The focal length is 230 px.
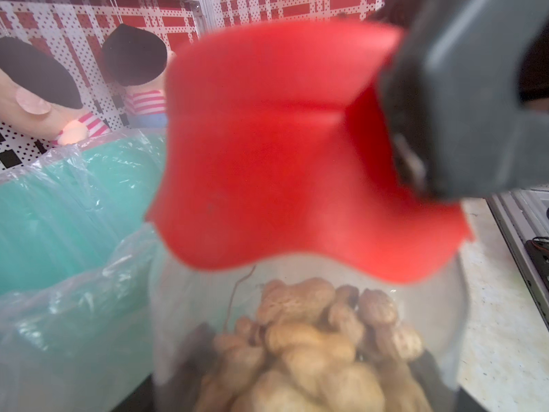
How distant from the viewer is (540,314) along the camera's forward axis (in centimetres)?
29.1

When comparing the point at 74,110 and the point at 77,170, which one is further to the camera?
the point at 74,110

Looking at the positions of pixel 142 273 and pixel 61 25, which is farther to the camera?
pixel 61 25

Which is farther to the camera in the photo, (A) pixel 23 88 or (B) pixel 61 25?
(B) pixel 61 25

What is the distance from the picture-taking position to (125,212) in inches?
11.95

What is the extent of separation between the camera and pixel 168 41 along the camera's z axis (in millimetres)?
572

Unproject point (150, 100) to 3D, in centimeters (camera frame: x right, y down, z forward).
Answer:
(-22.7, -18.5, 45.6)

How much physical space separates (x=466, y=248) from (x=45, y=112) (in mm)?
674

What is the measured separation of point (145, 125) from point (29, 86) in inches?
6.61

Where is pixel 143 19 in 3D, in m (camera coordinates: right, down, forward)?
(-0.272, -0.367, 0.512)

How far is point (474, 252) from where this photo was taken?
1.266 ft

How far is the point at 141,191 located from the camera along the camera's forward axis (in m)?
0.313

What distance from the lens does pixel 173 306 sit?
65 millimetres

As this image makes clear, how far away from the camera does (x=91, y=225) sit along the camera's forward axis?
0.274 meters

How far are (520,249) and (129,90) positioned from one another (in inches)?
29.71

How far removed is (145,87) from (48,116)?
16.3 cm

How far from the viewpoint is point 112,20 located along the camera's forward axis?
0.465m

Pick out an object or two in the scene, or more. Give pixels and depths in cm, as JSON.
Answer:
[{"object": "red-lidded jar", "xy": [186, 307], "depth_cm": 6.2}]
